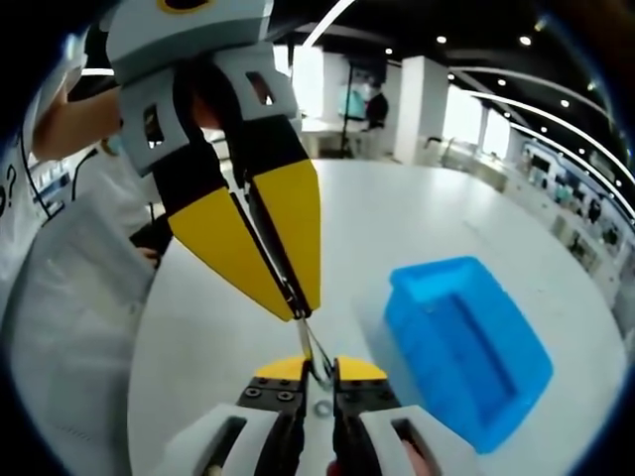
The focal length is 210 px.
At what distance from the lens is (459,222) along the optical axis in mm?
384

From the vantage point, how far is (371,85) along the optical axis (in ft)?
4.53

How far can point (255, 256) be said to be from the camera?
65 mm

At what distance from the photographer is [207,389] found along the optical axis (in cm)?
13.4

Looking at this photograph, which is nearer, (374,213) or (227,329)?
(227,329)

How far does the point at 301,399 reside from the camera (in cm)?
6.7

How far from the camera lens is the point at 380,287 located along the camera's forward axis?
239mm

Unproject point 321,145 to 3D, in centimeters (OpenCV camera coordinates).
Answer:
(3.7, -134.5, 236.1)

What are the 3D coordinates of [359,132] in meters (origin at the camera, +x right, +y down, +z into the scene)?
(0.414, -1.243, 1.870)

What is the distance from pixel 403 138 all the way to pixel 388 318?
3731 millimetres

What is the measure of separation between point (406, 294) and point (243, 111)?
6.59 inches

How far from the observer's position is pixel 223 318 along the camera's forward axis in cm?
19.5

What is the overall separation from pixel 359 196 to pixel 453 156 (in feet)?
8.28

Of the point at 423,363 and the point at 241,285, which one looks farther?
the point at 423,363

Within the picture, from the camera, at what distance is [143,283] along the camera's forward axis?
0.21 meters

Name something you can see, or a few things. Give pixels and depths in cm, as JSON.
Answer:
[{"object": "tweezers", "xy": [310, 348], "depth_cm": 9.5}]

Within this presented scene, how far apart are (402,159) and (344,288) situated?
144.13 inches

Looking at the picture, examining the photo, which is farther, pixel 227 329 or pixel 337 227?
pixel 337 227
